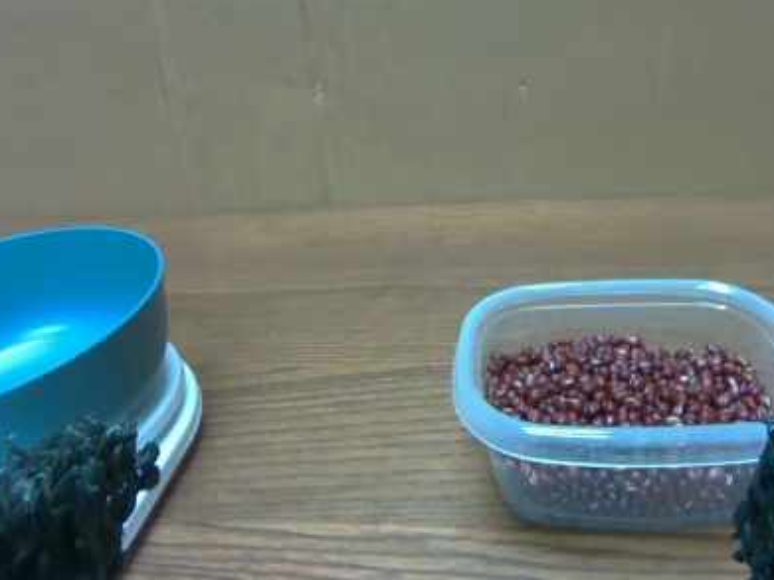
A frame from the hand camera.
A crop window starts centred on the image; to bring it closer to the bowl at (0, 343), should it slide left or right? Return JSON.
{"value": "left"}
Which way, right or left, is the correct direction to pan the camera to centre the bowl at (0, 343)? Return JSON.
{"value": "left"}
